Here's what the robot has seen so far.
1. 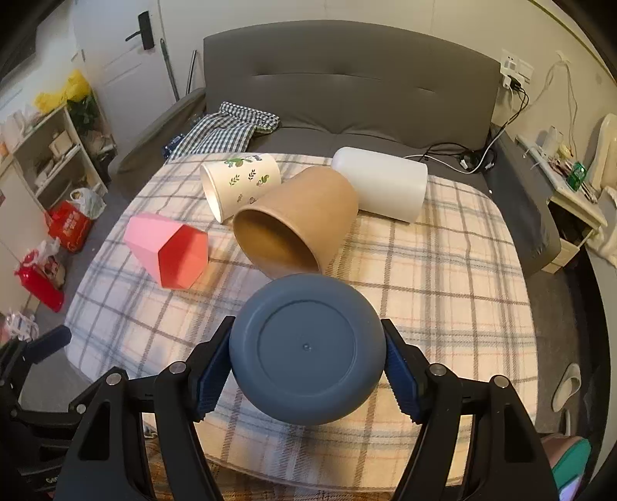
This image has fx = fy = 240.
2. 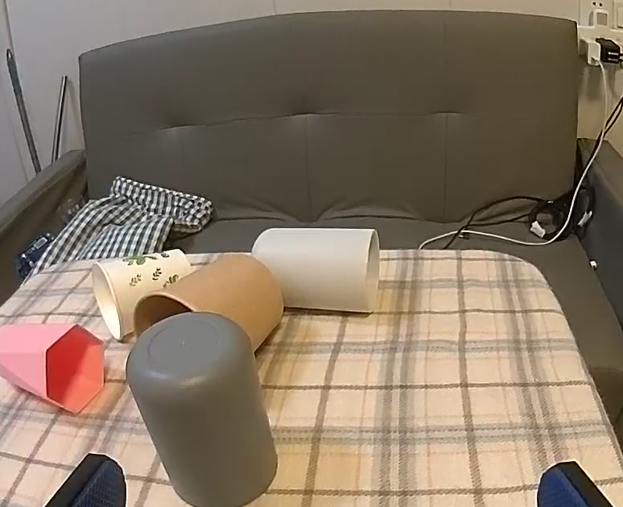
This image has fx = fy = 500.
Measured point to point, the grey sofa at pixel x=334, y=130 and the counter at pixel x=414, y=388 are 77.6 cm apart.
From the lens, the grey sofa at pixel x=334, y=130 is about 103.0 cm away.
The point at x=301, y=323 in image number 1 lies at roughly 9.1 cm from the camera.
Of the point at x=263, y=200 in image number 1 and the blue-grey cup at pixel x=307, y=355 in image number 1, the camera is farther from the point at x=263, y=200 in image number 1.
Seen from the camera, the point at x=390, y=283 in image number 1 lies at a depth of 21.8 cm.
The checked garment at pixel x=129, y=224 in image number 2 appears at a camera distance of 103.7 cm.
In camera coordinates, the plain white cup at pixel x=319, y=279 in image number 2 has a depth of 40.0 cm.
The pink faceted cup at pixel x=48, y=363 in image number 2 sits 31.5 cm from the camera.
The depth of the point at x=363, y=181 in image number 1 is 22.4 cm.
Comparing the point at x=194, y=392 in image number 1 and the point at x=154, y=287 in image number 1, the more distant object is the point at x=154, y=287 in image number 1.
